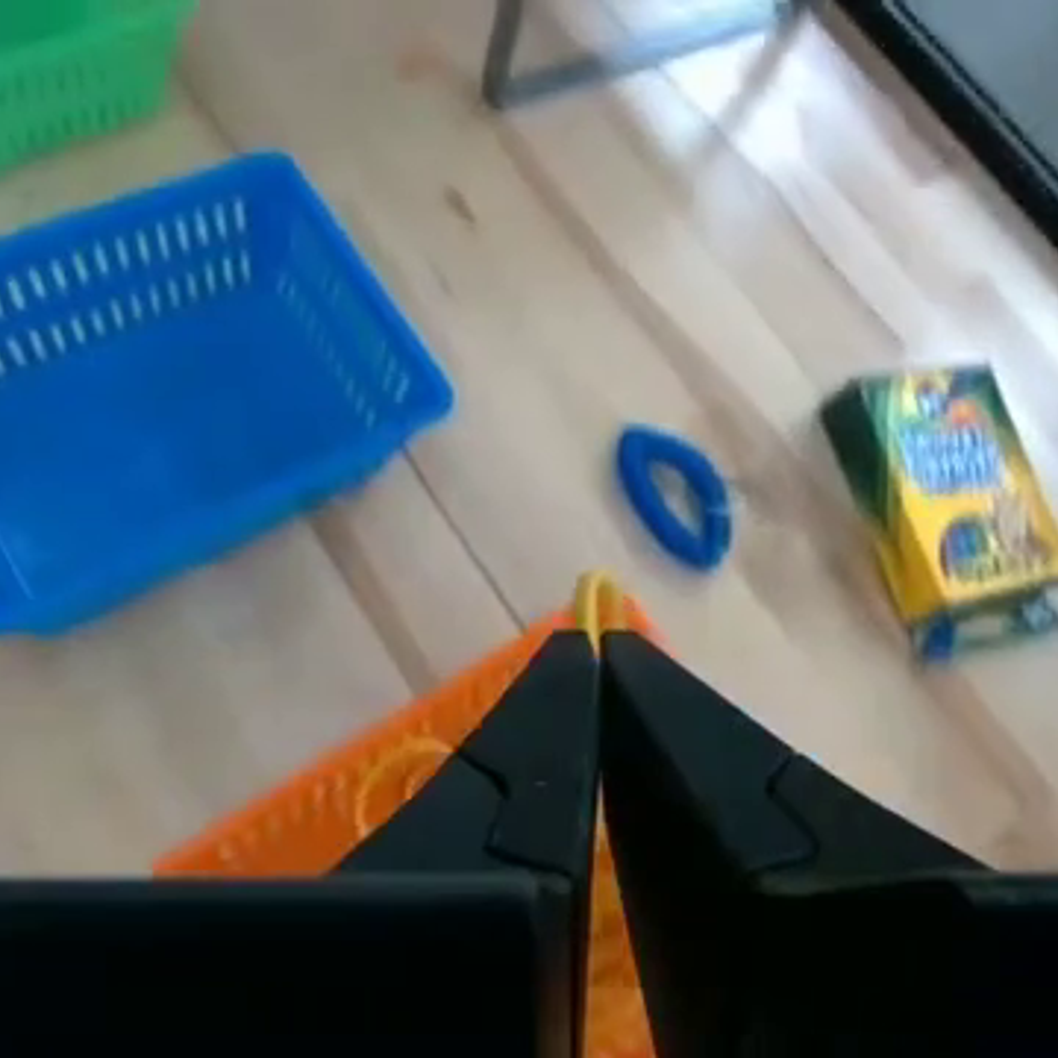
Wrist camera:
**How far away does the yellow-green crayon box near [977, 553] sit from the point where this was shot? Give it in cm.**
approx. 36.9 centimetres

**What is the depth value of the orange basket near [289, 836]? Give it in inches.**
approx. 9.7 inches

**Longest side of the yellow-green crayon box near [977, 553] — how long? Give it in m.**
approx. 0.116 metres

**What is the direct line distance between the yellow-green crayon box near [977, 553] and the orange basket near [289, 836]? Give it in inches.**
approx. 10.8 inches

